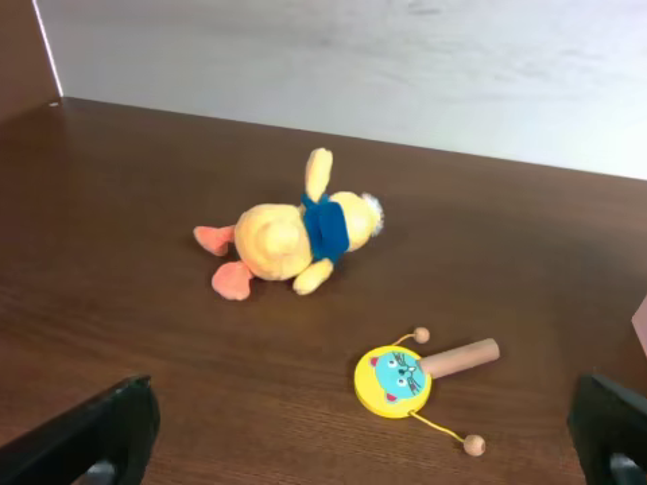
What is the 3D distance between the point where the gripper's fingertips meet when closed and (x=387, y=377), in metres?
0.194

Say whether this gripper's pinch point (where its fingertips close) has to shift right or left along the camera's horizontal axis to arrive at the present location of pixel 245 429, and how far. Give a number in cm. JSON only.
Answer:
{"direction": "left", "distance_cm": 5.3}

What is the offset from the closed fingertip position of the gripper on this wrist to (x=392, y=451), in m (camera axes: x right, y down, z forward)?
(0.032, 0.087, 0.154)

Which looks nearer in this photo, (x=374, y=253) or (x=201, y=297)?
(x=201, y=297)

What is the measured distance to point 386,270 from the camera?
1.260 ft

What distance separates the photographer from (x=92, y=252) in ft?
1.289

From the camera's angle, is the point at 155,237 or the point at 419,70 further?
the point at 419,70

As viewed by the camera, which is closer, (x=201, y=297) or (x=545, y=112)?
(x=201, y=297)

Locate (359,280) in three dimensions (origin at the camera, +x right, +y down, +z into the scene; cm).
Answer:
(3.1, 3.3, 37.1)

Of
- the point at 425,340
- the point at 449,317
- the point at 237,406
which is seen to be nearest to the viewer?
the point at 237,406

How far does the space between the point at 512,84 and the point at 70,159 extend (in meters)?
0.537

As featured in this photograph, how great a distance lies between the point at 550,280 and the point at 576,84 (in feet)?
0.931

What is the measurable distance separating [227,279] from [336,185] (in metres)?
0.205

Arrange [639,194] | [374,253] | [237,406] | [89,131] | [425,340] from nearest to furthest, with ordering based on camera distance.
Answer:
[237,406], [425,340], [374,253], [639,194], [89,131]

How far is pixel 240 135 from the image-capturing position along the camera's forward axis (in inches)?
23.99

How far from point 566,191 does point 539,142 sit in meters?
0.083

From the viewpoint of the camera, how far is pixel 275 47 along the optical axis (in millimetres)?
579

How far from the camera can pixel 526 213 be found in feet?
1.541

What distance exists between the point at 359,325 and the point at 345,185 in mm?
220

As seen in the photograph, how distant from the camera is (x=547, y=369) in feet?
0.970

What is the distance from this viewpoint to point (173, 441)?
254 mm

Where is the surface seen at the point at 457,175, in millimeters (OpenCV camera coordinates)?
(169, -84, 537)

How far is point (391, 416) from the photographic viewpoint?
0.265 meters

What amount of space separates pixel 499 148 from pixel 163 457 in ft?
1.723

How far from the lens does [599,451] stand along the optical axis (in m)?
0.080

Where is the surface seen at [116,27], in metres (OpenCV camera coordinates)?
(-0.279, -0.293, 0.621)

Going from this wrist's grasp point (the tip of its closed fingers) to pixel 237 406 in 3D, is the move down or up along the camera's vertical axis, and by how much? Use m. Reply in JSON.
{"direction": "down", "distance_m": 0.066}
